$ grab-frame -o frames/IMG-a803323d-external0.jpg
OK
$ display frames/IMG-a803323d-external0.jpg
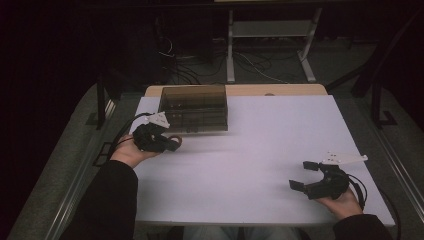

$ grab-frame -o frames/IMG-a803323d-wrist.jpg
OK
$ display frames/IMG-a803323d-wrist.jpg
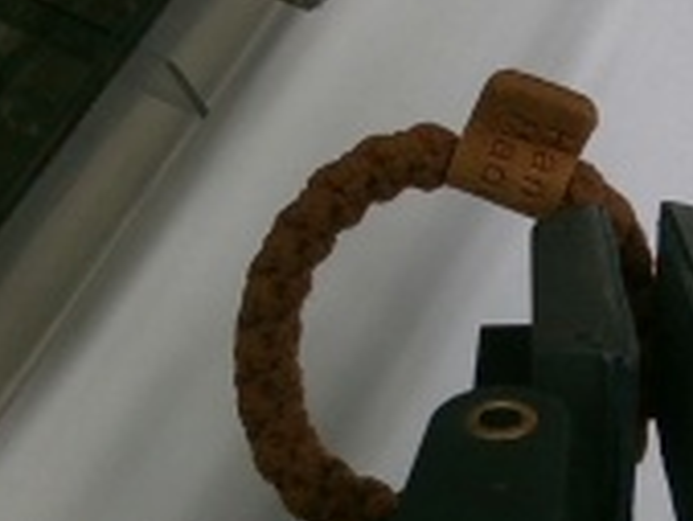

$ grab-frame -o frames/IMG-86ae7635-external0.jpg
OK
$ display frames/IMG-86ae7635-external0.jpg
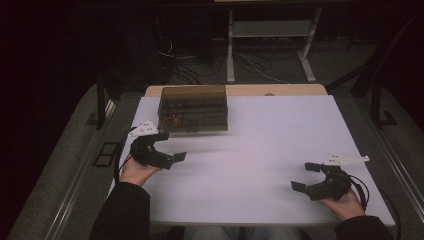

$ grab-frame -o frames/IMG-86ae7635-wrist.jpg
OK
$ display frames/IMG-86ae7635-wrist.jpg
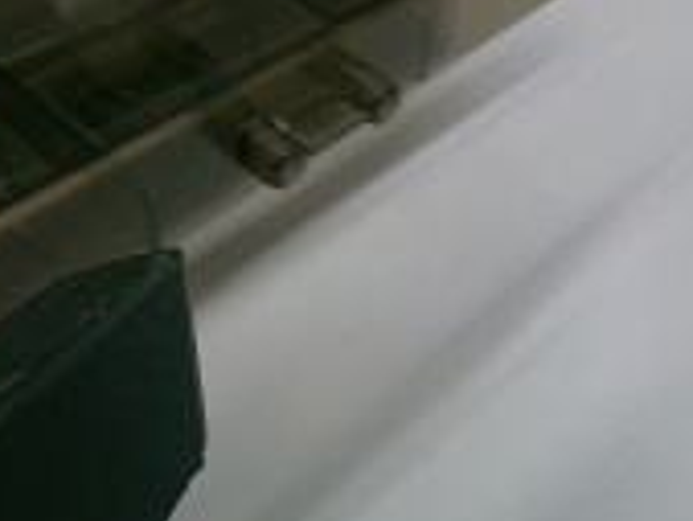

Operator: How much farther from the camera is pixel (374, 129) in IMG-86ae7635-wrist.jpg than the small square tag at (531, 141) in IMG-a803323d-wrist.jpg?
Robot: 8.3 inches
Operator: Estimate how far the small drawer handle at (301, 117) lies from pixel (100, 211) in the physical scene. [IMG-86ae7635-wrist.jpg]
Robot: about 1.6 inches
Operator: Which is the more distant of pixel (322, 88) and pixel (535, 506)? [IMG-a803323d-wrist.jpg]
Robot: pixel (322, 88)
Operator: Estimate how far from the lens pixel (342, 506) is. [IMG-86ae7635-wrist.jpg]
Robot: about 8.8 inches
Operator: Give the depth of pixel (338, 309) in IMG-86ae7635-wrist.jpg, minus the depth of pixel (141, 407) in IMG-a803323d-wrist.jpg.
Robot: 1.6 inches
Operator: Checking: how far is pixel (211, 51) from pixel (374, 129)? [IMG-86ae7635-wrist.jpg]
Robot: about 3.2 inches
